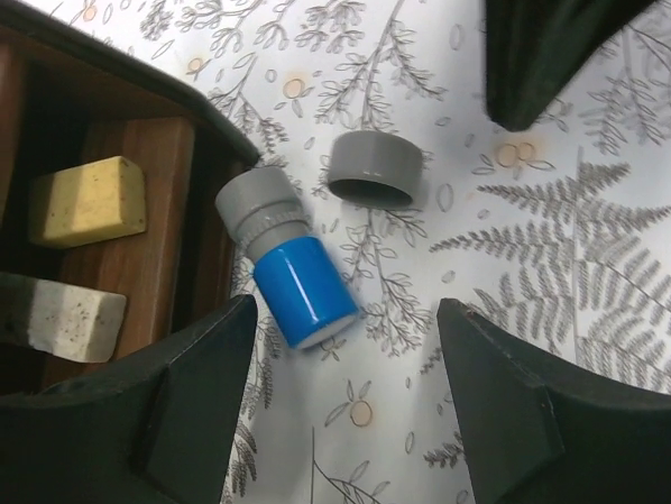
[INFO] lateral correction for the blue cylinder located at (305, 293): 1.3 centimetres to the left.
